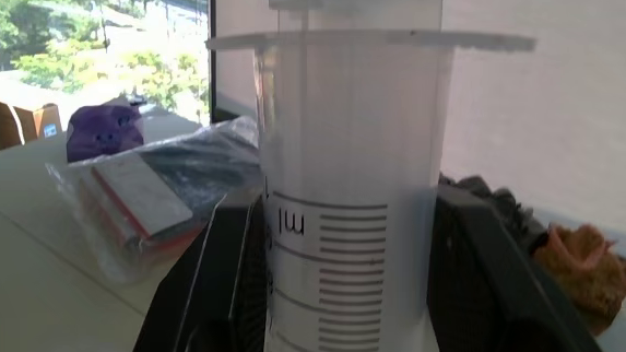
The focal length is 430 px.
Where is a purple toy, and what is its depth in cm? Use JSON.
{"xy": [104, 129], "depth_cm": 62.2}
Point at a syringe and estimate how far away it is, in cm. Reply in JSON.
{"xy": [341, 232], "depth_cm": 7.6}
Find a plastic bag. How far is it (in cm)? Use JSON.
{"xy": [165, 188], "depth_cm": 51.5}
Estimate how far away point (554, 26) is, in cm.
53.1
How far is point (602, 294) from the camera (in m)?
0.405
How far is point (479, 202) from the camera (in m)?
0.078
